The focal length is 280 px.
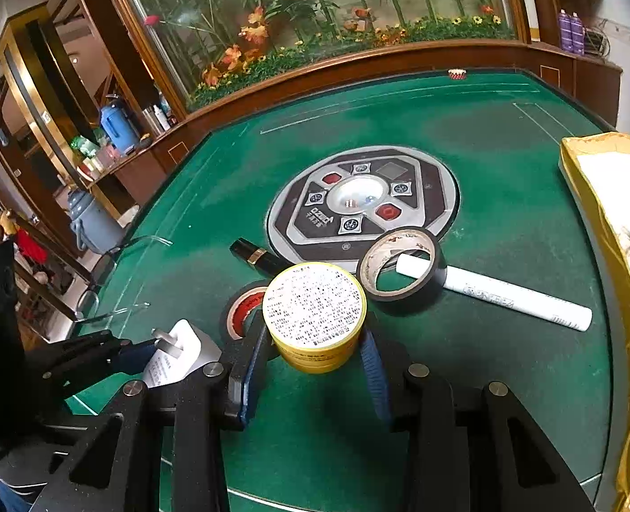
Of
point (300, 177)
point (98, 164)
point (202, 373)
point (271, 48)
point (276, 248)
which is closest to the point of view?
point (202, 373)

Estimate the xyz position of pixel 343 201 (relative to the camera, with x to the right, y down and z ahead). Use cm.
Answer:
(2.7, -5.1, 25.7)

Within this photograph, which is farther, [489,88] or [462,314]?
[489,88]

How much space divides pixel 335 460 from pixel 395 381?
8.9 cm

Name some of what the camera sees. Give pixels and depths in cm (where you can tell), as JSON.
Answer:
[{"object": "yellow-rimmed box", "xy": [603, 247]}, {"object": "round control panel", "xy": [362, 203], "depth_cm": 24.7}, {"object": "white tube", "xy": [514, 299], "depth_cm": 13.2}, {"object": "round yellow tin", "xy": [315, 314], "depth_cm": 9.3}, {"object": "pale core", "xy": [400, 270], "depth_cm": 17.6}, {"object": "wooden rail", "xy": [362, 60], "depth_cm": 91.7}]

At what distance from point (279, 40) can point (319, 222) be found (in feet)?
3.937

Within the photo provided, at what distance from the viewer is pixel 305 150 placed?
36.3 cm

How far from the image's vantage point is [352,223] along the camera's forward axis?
0.769 ft

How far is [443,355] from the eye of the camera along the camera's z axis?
0.453 feet

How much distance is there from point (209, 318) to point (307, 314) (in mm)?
155

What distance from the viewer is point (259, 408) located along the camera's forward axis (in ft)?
0.506

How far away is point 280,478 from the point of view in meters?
0.120

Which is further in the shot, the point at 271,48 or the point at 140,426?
the point at 271,48

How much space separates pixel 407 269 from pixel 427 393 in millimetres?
113

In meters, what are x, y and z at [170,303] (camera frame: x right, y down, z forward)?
(-0.146, 0.049, 0.249)

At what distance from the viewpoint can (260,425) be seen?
0.146m

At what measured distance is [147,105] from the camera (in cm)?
116.7

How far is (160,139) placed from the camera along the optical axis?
1.213 meters
